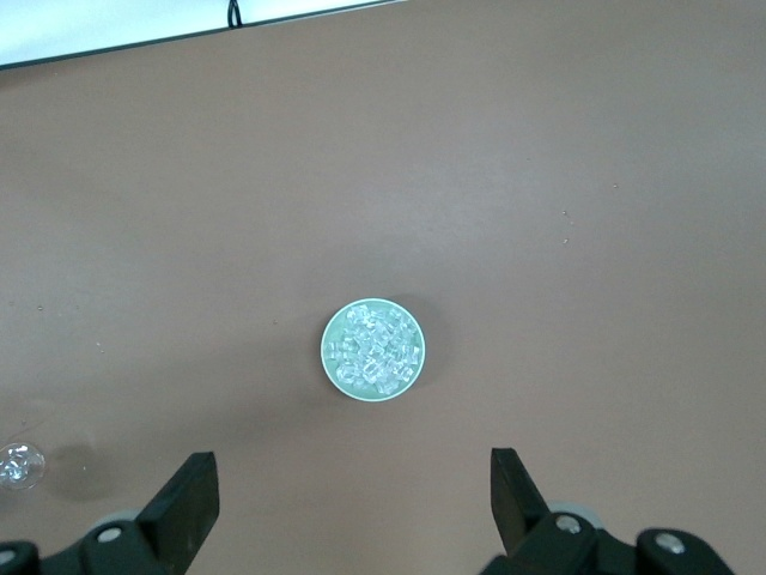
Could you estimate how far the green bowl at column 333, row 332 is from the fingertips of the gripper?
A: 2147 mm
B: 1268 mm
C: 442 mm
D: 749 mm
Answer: C
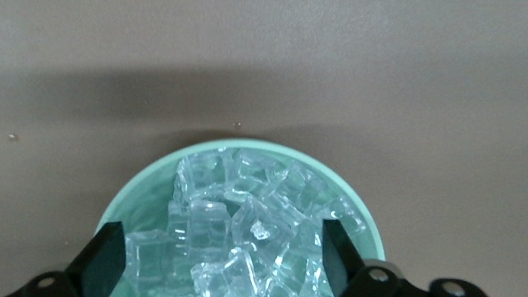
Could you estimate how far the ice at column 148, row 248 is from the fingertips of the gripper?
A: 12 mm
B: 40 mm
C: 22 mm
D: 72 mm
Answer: B
